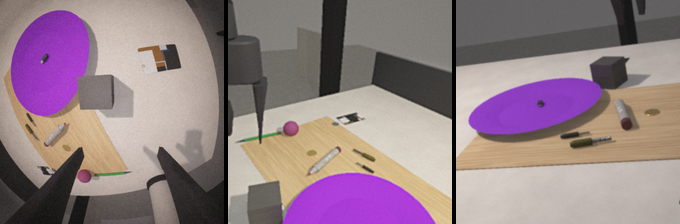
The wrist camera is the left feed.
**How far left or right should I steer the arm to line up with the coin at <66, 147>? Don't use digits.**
fifteen centimetres to the left

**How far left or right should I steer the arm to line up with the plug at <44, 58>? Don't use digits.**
seventeen centimetres to the left

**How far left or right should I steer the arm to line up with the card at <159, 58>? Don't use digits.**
eight centimetres to the right

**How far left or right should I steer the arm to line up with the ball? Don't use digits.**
ten centimetres to the left

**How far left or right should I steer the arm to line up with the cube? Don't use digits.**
four centimetres to the left

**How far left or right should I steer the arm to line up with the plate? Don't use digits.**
thirteen centimetres to the left

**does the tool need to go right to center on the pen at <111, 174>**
nope

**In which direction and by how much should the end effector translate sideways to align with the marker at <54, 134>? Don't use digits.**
sixteen centimetres to the left

